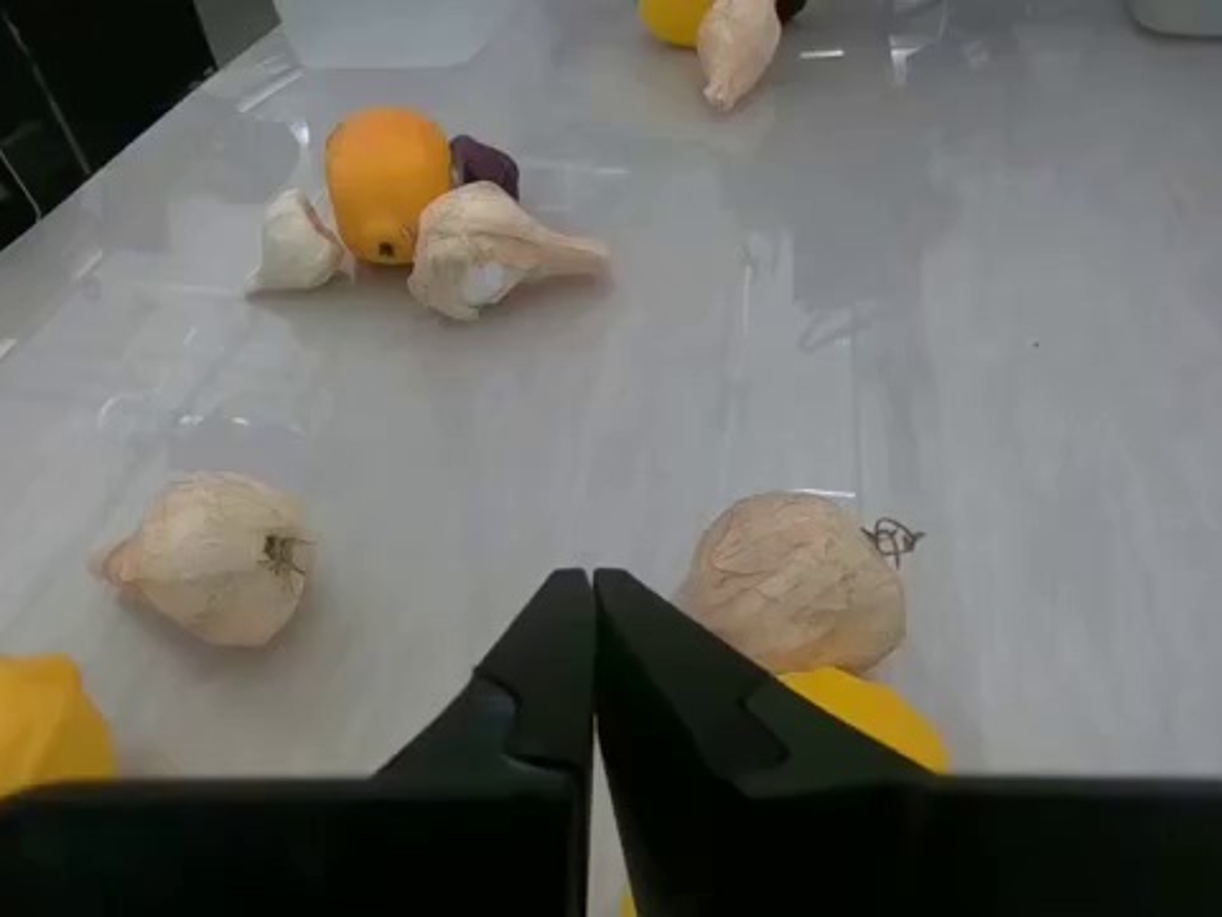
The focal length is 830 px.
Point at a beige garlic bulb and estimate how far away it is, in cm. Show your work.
Location: (721, 52)
Edge pixels: (698, 56), (772, 56)
Apparent size = 772 - 698 = 74 px
Actual size ≈ 3.4 cm
Depth = focal length * actual size / apparent size = 830 * 3.4 / 74 = 38.1 cm
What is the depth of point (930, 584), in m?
0.19
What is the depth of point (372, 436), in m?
0.25
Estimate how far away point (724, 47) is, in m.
0.37
